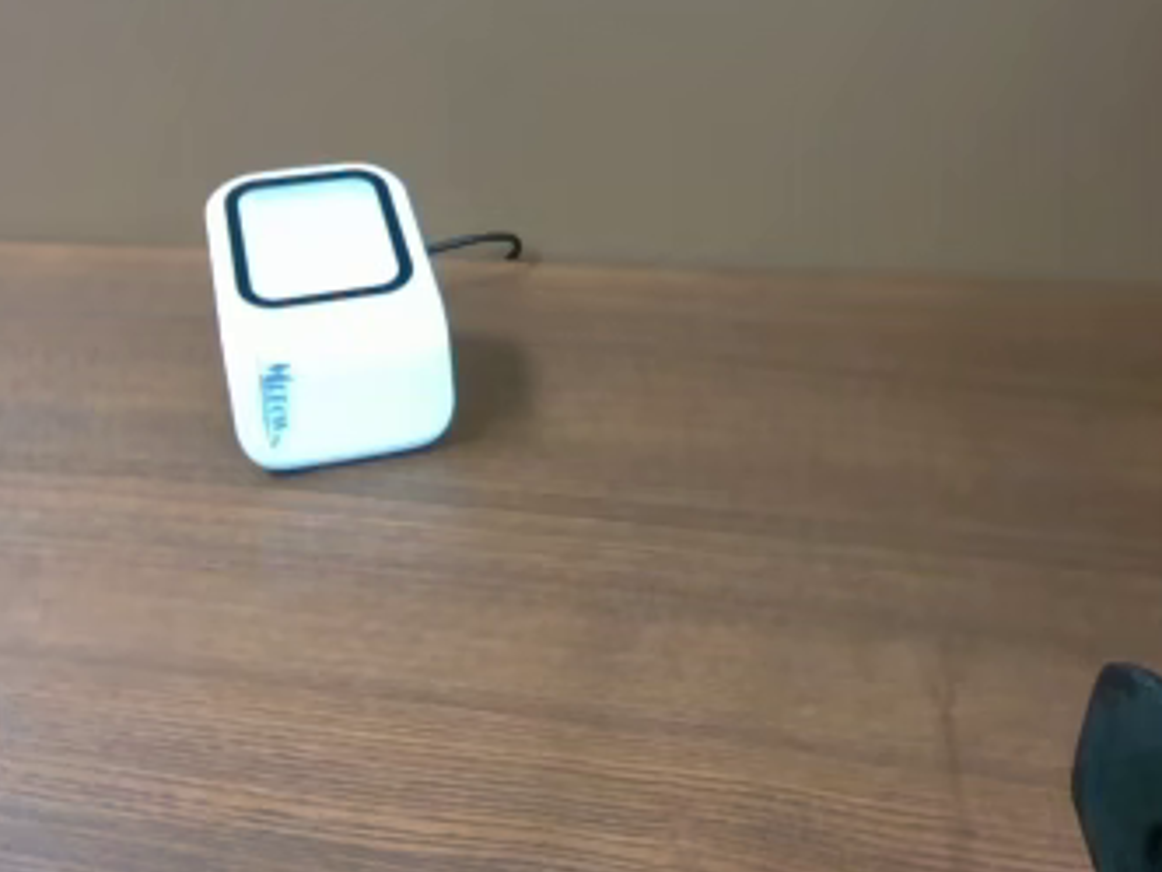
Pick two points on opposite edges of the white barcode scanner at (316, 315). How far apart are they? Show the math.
Actual size: about 8.6 cm
Edges: (223, 329), (438, 298)
Size in the image = sqrt((438 - 223)^2 + (329 - 298)^2) = 217 px
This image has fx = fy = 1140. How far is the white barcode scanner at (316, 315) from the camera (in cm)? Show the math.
Distance from the camera = focal length * actual size / size in the image = 1140 * 8.6 / 217 = 45.2 cm
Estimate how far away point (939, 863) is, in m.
0.292
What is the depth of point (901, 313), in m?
0.577
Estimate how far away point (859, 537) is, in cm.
41.4
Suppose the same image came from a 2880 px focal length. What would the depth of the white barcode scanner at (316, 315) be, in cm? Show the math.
Distance from the camera = focal length * actual size / size in the image = 2880 * 8.6 / 217 = 114.1 cm
